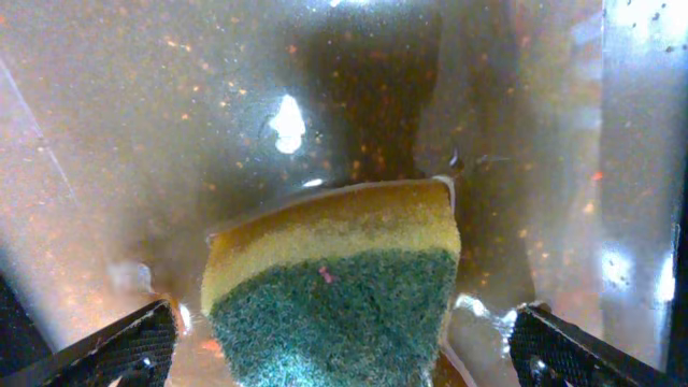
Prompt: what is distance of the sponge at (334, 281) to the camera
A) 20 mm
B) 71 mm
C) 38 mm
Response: B)

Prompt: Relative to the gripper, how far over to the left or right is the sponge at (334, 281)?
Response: left 1 mm

